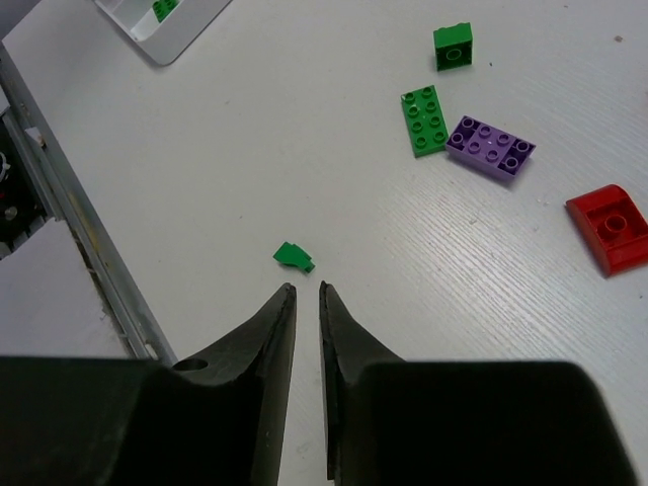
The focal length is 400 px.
Measured from the camera, the surface at [271, 98] is 17 inches away.
The camera is separated from the surface at [247, 176] by 16 inches.
Along the camera's viewing axis, the surface at [113, 88] is 20 inches out.
From the lens, the surface at [436, 117] is about 14 inches away.
The camera is separated from the surface at [389, 242] by 14 inches.
Seen from the camera, the surface at [424, 205] lies at a depth of 14 inches.
The surface at [369, 324] lies at roughly 13 inches from the camera.
